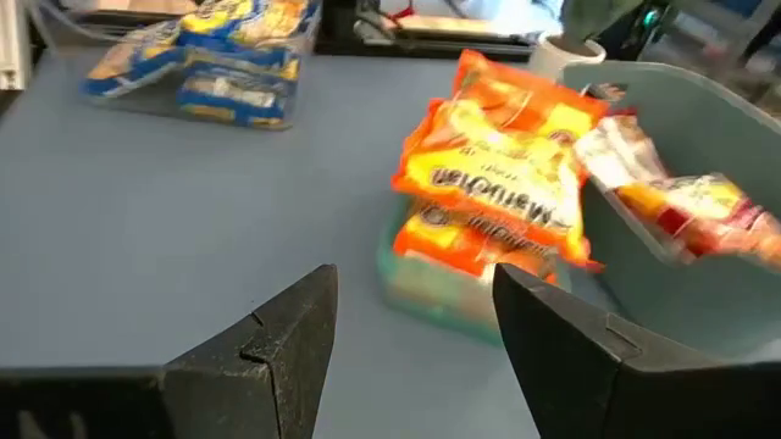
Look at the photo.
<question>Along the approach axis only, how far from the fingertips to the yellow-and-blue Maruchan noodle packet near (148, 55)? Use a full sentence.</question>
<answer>Depth-wise, along the approach, the yellow-and-blue Maruchan noodle packet near (148, 55) lies in front of the fingers by 32.4 centimetres.</answer>
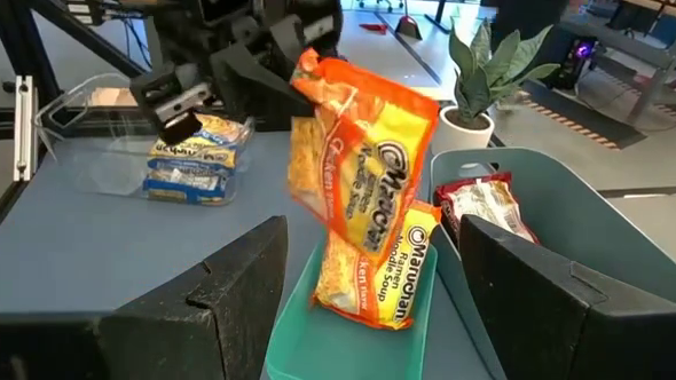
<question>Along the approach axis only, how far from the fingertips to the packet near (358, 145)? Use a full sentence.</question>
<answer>Depth-wise, along the approach, the packet near (358, 145) lies in front of the fingers by 13.2 centimetres.</answer>
